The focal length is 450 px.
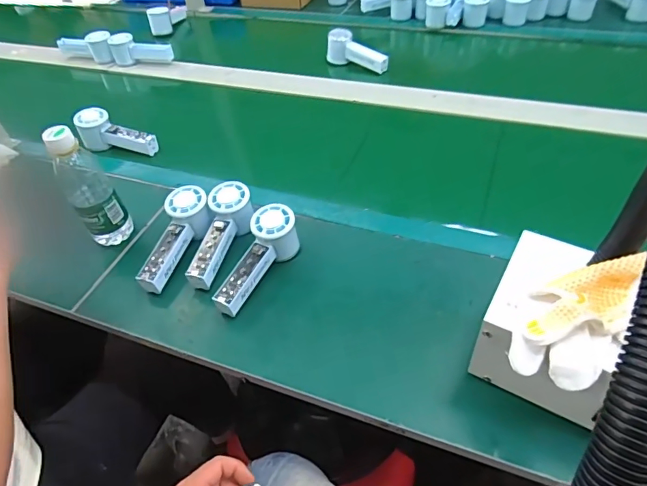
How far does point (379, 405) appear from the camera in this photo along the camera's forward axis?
492 mm

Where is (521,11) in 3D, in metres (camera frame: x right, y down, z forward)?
(0.482, -0.563, 1.093)

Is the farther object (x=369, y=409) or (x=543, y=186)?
(x=543, y=186)

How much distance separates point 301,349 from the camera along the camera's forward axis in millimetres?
544

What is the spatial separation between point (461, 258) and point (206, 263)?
33.0cm

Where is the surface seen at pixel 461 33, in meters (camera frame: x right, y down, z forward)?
(0.342, -0.520, 1.114)

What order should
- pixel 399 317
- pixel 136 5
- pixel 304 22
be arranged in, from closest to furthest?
pixel 399 317
pixel 304 22
pixel 136 5

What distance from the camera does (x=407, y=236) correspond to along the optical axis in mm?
625

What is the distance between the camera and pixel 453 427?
45.2 cm

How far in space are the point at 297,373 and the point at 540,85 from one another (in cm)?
109.3

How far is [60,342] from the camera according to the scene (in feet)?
2.64

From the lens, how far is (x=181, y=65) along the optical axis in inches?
42.44

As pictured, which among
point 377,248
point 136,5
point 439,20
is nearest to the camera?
point 377,248

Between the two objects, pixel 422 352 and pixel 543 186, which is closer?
pixel 422 352

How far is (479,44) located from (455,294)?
0.90 metres

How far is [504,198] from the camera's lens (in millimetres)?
671

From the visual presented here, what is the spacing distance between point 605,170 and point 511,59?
72.6cm

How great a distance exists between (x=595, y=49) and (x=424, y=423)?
3.580 feet

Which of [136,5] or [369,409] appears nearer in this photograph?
[369,409]

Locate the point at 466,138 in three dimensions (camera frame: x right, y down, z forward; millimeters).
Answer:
(270, -196, 849)

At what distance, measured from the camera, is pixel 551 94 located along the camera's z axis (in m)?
1.22

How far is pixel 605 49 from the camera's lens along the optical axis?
1.11 meters

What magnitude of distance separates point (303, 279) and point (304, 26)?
1.00 metres
